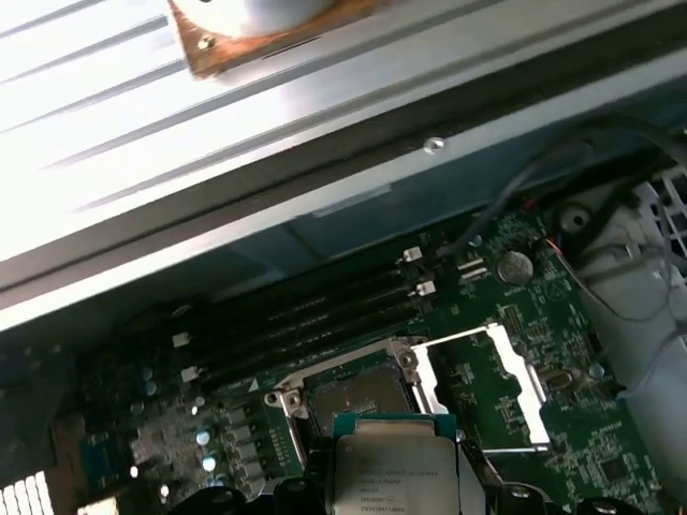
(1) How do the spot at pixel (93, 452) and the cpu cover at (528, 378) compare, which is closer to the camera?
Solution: the cpu cover at (528, 378)
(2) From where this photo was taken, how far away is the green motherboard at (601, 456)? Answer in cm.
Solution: 23.6 cm
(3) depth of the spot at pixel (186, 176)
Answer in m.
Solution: 0.295 m
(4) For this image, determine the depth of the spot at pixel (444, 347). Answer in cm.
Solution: 25.0 cm
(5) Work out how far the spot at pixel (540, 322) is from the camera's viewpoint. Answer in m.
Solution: 0.248 m
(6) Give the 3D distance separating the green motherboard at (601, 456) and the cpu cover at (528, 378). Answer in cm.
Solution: 9.1 cm
